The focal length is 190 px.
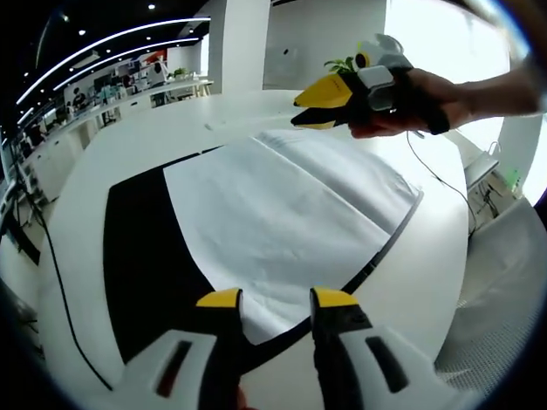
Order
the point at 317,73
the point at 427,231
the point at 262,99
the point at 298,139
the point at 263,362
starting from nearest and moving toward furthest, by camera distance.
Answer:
the point at 263,362
the point at 427,231
the point at 298,139
the point at 262,99
the point at 317,73

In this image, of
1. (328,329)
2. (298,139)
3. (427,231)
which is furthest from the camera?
(298,139)

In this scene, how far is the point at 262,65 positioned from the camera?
7.694 feet

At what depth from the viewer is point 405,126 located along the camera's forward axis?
5.80 inches

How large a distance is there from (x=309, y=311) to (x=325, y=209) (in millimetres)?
118

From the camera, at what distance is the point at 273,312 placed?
12.4 cm

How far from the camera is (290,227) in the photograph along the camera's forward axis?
187 mm

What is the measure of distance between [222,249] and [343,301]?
11.7cm

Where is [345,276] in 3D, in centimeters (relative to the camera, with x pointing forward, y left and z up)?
(14.9, -6.5, -6.4)

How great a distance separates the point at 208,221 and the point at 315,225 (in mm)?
113

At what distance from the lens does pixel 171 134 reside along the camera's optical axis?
1.257ft

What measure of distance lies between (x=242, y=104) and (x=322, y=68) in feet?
8.160

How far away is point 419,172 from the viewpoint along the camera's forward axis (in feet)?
1.109

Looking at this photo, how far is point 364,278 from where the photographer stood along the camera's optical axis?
0.149m

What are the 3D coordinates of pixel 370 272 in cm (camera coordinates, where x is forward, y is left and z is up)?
(15.3, -9.4, -6.6)

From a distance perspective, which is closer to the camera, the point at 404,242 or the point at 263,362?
the point at 263,362

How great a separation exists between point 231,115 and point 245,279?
493 millimetres

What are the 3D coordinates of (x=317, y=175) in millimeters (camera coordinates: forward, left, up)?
(254, -63, 42)

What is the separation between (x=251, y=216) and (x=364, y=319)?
15.2 cm

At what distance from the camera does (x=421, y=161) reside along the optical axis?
395 mm

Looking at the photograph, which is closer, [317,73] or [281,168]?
[281,168]

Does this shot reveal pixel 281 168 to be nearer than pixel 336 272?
No

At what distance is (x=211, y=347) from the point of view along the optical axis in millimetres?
52
